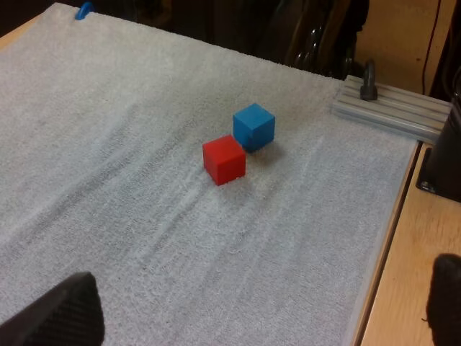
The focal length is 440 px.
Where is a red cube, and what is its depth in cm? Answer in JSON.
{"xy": [223, 154], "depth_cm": 50.8}
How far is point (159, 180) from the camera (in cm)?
52.6
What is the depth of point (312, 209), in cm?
49.7
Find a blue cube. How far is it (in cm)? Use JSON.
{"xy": [253, 122], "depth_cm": 54.5}
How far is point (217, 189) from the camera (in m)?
0.517
